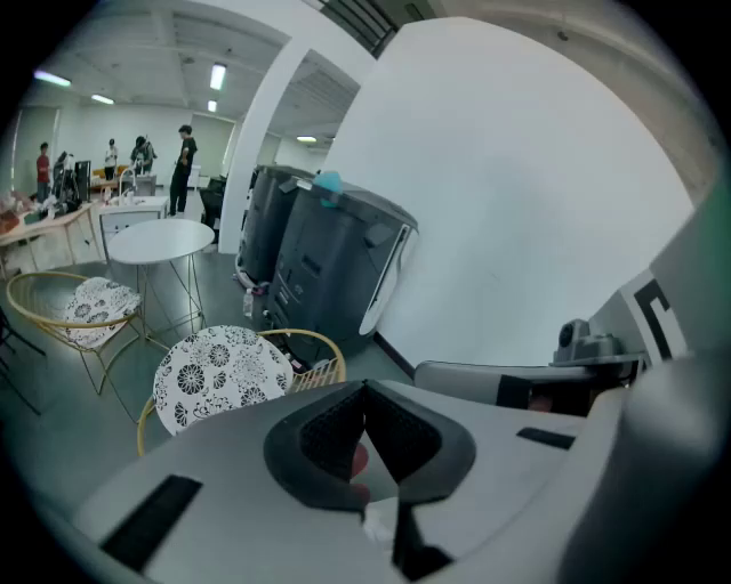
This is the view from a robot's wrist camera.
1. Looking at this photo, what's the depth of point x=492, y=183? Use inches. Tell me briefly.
Around 30 in.
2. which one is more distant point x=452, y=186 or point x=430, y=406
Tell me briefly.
Looks like point x=452, y=186.
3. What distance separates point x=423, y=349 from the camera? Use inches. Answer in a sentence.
Point x=423, y=349 sits about 45 in away.
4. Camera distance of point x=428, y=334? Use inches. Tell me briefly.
Depth: 44 in.
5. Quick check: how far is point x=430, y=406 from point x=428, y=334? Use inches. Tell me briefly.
Best guess: 45 in.
